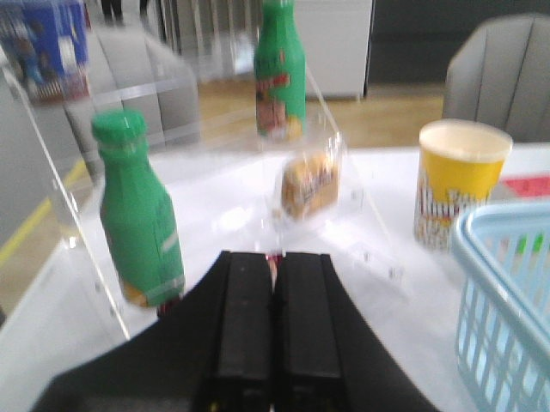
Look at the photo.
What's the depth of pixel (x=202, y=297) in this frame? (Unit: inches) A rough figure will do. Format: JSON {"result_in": 4}
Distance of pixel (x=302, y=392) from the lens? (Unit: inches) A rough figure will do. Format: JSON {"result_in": 3}
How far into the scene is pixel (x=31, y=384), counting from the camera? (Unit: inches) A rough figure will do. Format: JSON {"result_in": 19}
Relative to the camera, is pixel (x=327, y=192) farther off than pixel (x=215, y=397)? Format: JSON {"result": true}
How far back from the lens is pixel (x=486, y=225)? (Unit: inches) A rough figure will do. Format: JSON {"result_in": 17}
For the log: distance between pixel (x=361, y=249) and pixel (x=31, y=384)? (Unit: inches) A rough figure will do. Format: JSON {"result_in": 18}
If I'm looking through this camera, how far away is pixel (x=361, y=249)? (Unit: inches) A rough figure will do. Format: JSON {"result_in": 26}
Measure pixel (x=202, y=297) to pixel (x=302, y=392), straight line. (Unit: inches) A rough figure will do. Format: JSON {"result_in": 1}
